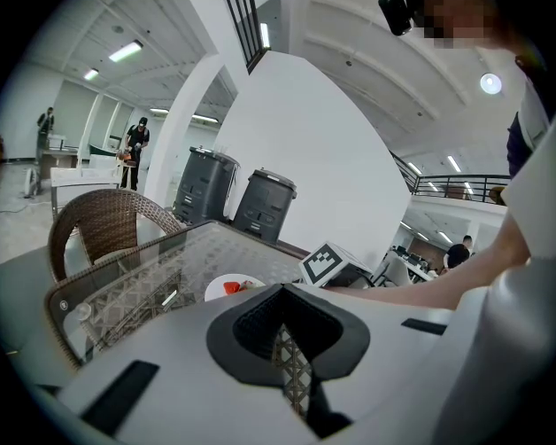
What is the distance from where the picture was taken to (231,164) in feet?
4.677

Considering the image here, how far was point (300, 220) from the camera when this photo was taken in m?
2.164

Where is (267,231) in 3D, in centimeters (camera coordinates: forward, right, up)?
(146.2, -11.2, -10.3)

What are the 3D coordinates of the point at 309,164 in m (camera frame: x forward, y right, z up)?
(1.941, 0.486, 0.902)

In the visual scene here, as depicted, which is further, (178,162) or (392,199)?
(178,162)

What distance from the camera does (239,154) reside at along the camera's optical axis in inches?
75.49

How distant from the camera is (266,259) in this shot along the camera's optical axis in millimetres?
460

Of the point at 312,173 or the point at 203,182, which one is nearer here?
the point at 203,182

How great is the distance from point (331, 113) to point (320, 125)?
32.0 centimetres

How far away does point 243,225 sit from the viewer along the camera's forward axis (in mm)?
1441

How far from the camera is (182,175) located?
130.6 centimetres

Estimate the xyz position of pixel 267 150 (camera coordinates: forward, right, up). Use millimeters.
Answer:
(1897, -160, 1109)

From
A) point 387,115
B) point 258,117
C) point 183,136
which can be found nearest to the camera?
point 183,136

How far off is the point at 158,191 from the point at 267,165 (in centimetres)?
152.7

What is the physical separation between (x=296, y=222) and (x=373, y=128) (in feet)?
7.174

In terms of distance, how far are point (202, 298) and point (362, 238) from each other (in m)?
2.637

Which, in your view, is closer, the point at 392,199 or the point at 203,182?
the point at 203,182

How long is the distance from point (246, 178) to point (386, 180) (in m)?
2.448

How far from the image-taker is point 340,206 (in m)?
2.091

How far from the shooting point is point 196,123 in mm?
3485

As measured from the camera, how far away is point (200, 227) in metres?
0.452

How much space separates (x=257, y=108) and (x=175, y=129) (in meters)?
1.312

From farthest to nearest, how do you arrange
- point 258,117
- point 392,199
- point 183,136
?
point 392,199 > point 258,117 > point 183,136
